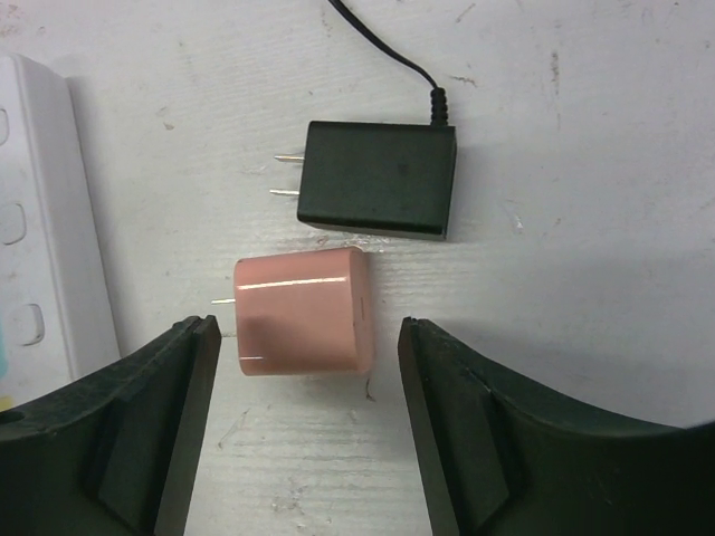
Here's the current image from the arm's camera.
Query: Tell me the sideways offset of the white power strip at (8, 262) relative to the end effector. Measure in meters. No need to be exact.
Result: About 0.12 metres left, I think.
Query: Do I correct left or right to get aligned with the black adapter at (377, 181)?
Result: For the black adapter at (377, 181), it's right.
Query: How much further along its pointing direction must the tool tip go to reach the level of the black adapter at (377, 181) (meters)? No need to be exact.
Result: Approximately 0.04 metres.
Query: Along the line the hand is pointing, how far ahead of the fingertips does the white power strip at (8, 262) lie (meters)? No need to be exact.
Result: About 0.04 metres along the axis.
